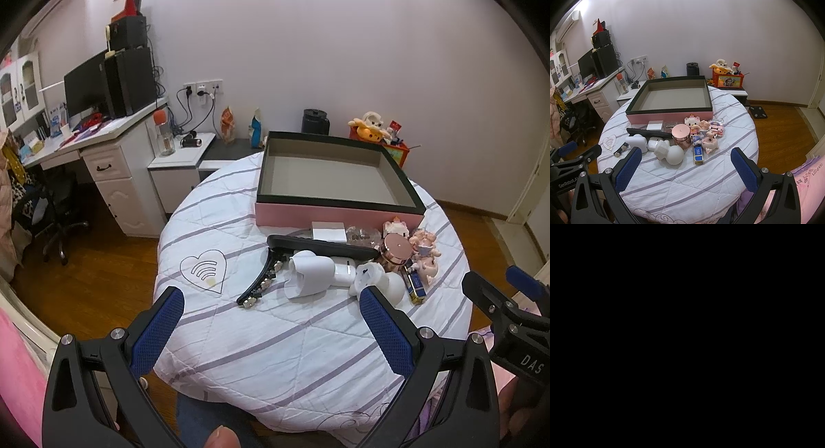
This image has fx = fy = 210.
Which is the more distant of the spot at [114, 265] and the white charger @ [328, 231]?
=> the spot at [114, 265]
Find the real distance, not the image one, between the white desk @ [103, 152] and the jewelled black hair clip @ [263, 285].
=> 99 cm
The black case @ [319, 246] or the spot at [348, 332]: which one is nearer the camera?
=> the spot at [348, 332]
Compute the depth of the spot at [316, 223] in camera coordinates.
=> 31 cm
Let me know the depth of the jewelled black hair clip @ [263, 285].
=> 24 cm
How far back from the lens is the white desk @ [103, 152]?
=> 72 cm
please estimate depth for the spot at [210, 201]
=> 36 cm
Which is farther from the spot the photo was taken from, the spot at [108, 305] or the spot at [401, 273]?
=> the spot at [108, 305]
